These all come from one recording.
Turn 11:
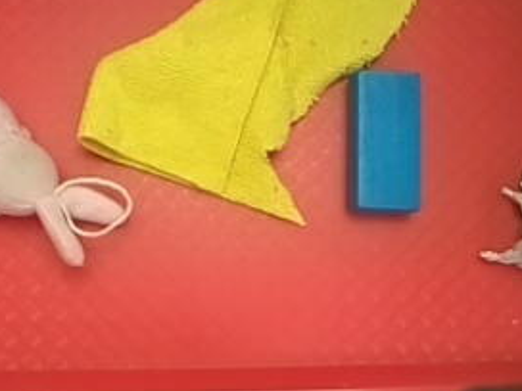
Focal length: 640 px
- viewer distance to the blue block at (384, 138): 27.4cm
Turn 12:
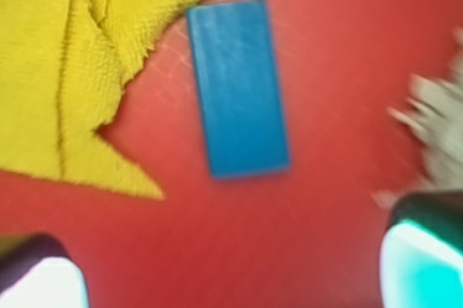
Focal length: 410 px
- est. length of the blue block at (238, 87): 6.2cm
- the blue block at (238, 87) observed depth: 14.5cm
